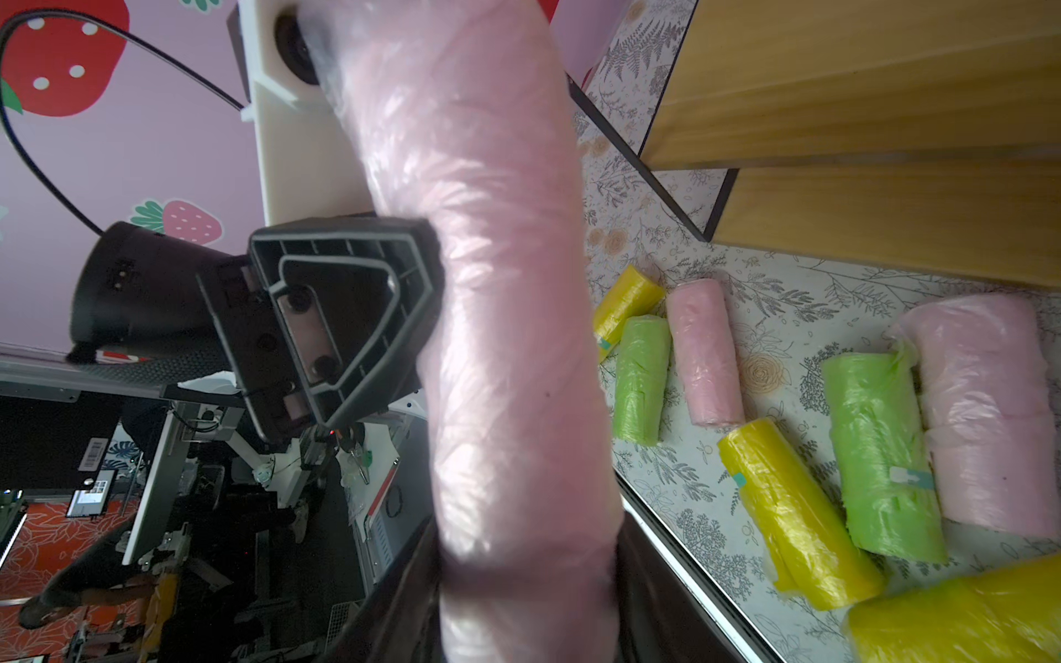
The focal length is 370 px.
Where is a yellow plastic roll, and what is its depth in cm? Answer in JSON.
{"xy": [823, 569], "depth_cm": 27.7}
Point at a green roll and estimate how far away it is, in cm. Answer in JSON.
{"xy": [878, 438], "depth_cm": 27.1}
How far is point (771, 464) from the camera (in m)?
0.319
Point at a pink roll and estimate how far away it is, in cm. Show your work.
Pixel: (705, 353)
Edge pixels: (692, 281), (717, 425)
Size in pixels = √((717 − 692)² + (425 − 281)²) = 146 px
Actual size ≈ 14.3 cm
Depth = focal length × actual size / size in pixels = 370 × 14.3 / 146 = 36.2 cm
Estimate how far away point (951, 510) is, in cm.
25.2
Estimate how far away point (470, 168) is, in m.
0.070
